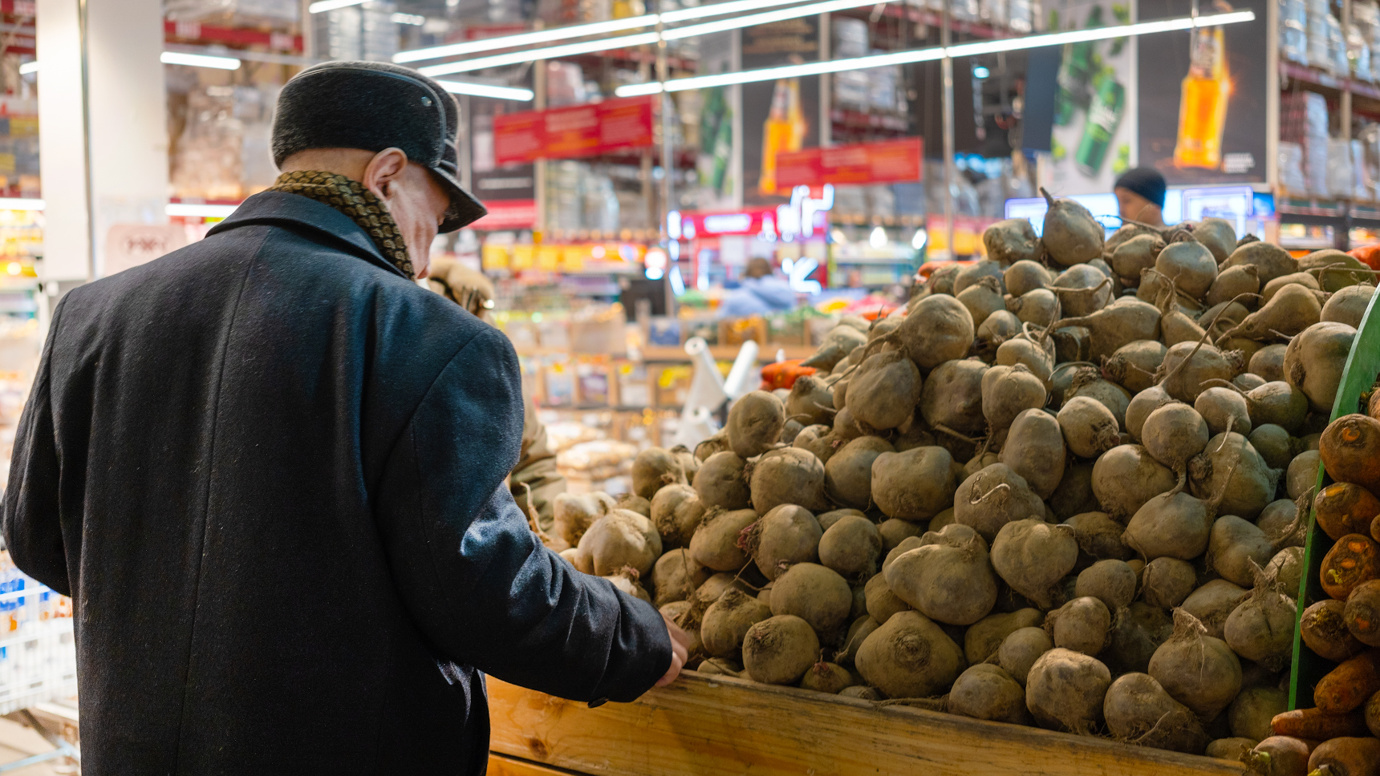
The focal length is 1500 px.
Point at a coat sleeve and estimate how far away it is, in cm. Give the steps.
Pixel: (500, 553)
Edges: (420, 404), (588, 699)
Size in the image = sqrt((588 - 420)^2 + (699 - 404)^2) = 339 px
Real size ≈ 43.8 cm
Distance = focal length * real size / size in the image = 1500 * 43.8 / 339 = 193.8 cm
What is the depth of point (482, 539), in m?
1.917
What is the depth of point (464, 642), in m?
1.948
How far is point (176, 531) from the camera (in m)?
1.920
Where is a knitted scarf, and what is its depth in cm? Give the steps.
Pixel: (352, 208)
Edges: (285, 172), (416, 275)
Size in the image = sqrt((416 - 285)^2 + (275 - 172)^2) = 167 px
Real size ≈ 22.7 cm
Distance = focal length * real size / size in the image = 1500 * 22.7 / 167 = 203.9 cm
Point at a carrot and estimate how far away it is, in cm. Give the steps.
Pixel: (1317, 724)
Edges: (1270, 724), (1365, 725)
Size in the image = sqrt((1365 - 1270)^2 + (725 - 724)^2) = 95 px
Real size ≈ 12.3 cm
Distance = focal length * real size / size in the image = 1500 * 12.3 / 95 = 194.2 cm
